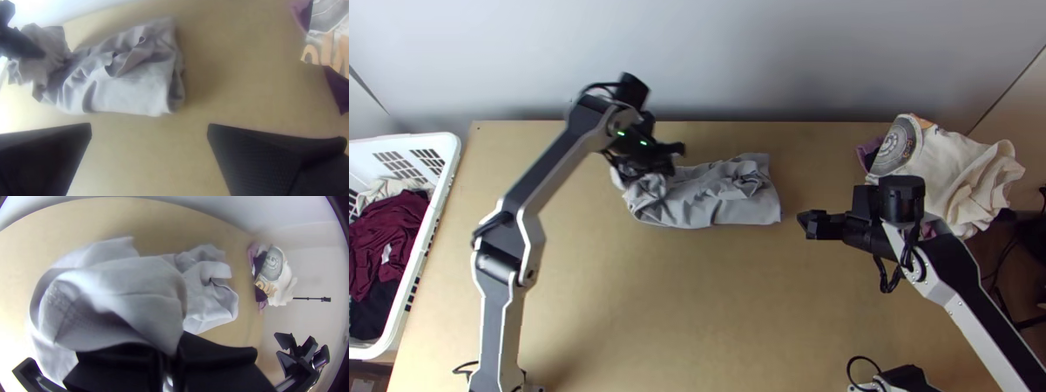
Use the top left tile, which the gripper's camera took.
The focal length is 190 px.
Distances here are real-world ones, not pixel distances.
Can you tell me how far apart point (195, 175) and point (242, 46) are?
222 mm

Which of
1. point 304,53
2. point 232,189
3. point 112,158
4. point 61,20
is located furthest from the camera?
point 61,20

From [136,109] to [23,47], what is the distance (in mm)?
222

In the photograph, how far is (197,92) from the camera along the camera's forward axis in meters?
0.30

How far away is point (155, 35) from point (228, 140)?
9.75 inches

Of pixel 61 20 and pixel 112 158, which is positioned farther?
pixel 61 20

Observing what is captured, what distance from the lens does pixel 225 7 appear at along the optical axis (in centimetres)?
35.0

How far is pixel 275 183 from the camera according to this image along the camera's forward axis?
55 millimetres

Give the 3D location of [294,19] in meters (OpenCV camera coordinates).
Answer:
(0.245, -0.146, 0.291)

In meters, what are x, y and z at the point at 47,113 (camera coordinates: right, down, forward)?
(-0.306, 0.045, 0.379)

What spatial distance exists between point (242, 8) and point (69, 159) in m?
0.39

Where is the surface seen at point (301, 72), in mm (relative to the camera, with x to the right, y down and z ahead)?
(211, -36, 253)

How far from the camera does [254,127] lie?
0.25m

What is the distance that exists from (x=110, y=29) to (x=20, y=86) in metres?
0.39

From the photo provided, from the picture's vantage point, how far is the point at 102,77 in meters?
0.28

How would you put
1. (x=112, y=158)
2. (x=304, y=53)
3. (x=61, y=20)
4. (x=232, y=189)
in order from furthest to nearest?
(x=61, y=20)
(x=112, y=158)
(x=304, y=53)
(x=232, y=189)

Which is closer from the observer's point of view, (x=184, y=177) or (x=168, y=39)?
(x=184, y=177)

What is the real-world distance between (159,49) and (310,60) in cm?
23.8

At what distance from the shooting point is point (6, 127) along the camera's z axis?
0.42 m

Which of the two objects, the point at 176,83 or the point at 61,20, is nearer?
the point at 176,83

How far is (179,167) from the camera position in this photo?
0.845 ft

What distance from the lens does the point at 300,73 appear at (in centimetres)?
25.3

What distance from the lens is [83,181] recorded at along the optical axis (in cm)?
28.5
